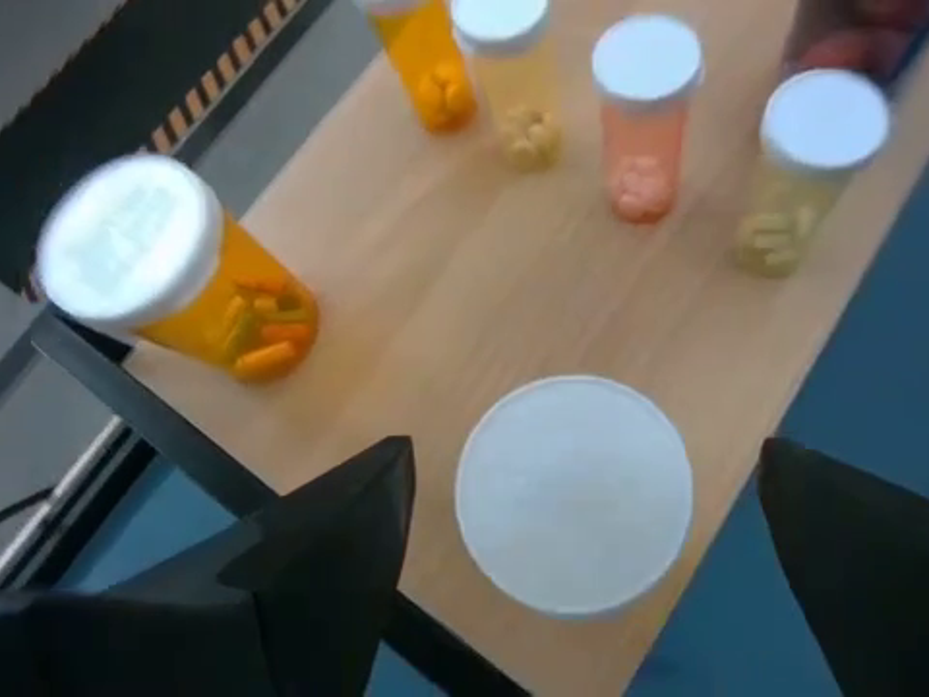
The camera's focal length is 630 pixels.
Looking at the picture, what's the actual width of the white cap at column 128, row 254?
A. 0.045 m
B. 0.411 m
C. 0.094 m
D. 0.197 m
A. 0.045 m
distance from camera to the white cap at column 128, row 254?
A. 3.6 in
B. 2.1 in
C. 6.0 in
C. 6.0 in
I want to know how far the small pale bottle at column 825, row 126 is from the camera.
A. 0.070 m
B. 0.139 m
B. 0.139 m
